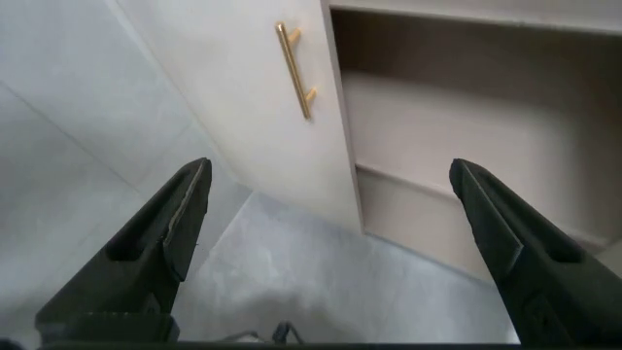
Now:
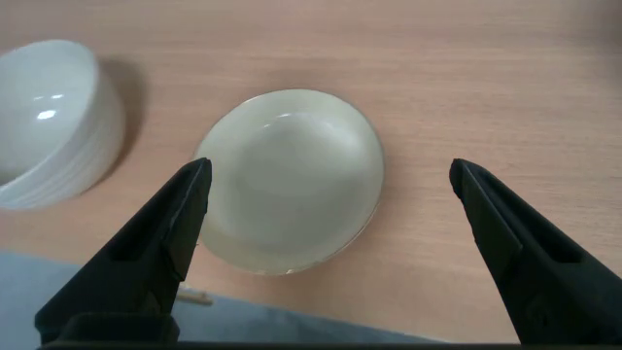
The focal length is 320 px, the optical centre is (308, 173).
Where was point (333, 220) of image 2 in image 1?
out of view
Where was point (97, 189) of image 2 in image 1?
out of view
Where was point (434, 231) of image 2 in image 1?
out of view
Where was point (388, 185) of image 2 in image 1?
out of view
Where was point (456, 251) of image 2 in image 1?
out of view
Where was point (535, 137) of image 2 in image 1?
out of view
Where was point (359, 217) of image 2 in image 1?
out of view
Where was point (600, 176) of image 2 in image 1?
out of view
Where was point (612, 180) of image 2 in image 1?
out of view
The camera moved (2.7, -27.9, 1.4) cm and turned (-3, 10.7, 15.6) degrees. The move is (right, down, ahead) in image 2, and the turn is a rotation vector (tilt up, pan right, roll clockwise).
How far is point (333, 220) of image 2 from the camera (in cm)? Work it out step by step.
In image 1: out of view, so can't triangulate
Depth ≈ 24.2 cm
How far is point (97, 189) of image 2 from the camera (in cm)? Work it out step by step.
In image 1: out of view, so can't triangulate
Depth ≈ 29.7 cm
